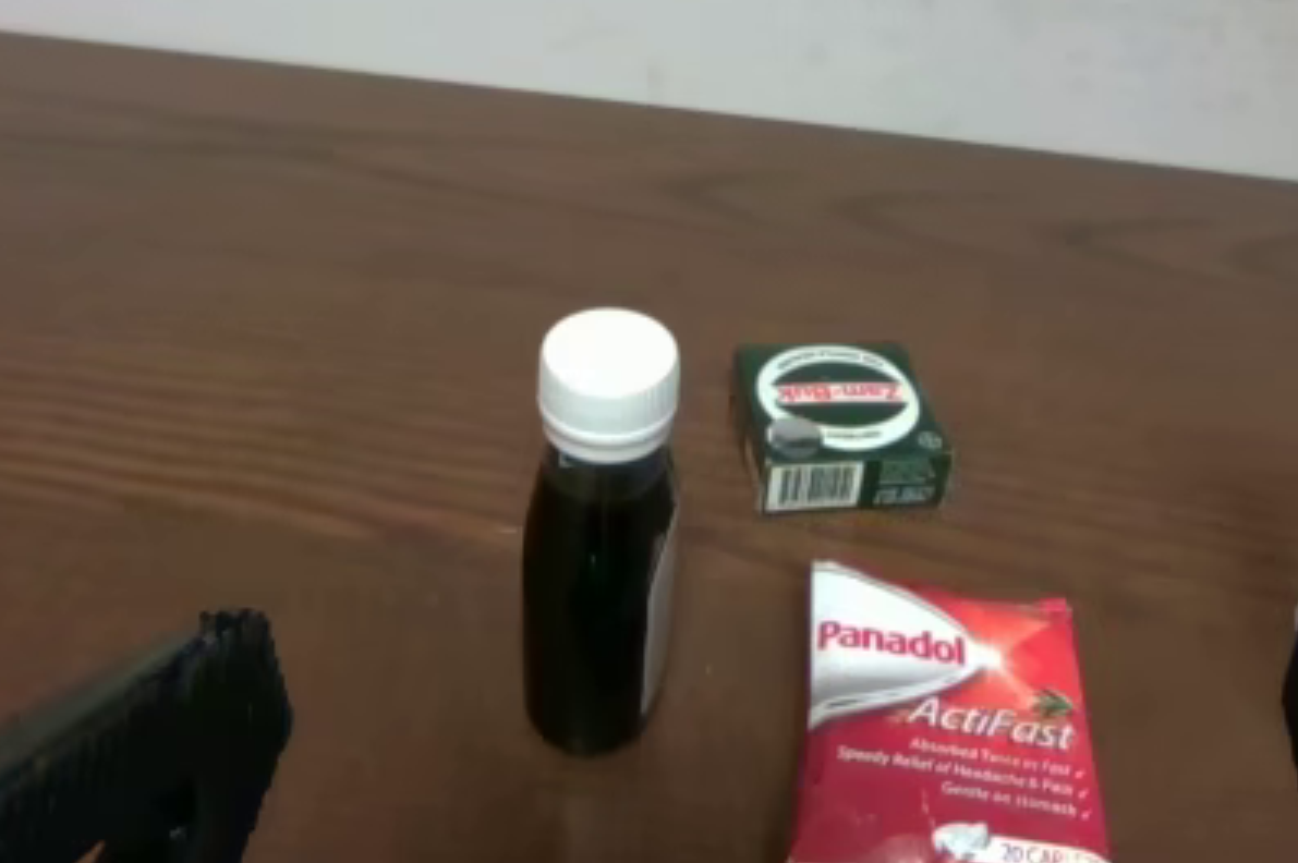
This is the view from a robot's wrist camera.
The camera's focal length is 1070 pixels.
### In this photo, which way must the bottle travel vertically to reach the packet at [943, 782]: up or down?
down

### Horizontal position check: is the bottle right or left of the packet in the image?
left

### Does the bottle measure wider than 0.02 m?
yes

